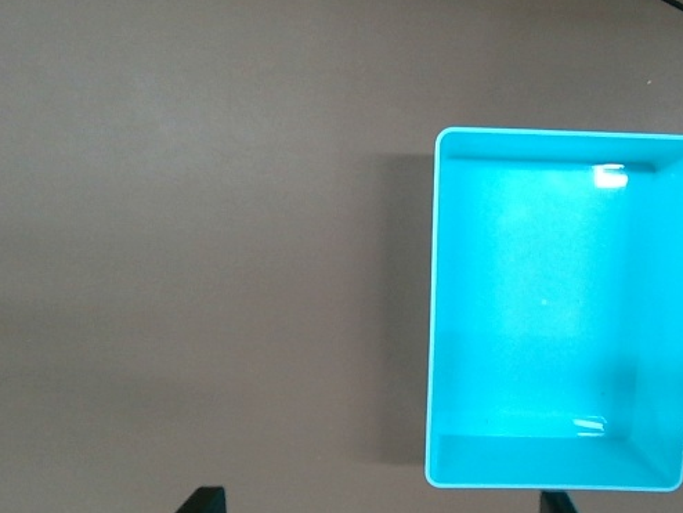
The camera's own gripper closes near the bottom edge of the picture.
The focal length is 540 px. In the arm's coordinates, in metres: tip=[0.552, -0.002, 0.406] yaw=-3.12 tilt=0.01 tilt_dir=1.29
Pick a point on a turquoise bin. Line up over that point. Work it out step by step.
Turquoise bin: at (573, 235)
Going straight down, the gripper lands at: (410, 317)
Gap right in the image ≈ 0.167 m
Gap up in the image ≈ 0.082 m
Image right, in the arm's axes = (cos(yaw), sin(yaw)) = (cos(-3.12), sin(-3.12)) = (-1.000, -0.022)
Image up, in the arm's axes = (-sin(yaw), cos(yaw)) = (0.022, -1.000)
Move = gap right × image right + gap up × image up = 0.167 × (-1.000, -0.022) + 0.082 × (0.022, -1.000) = (-0.165, -0.086) m
New position = tip + move = (0.552, -0.002) + (-0.165, -0.086) = (0.387, -0.088) m
Distance to move = √((-0.165)² + (-0.086)²) = 0.186 m
Already lined up (within 0.02 m)? 0.186 ≥ 0.02, so no
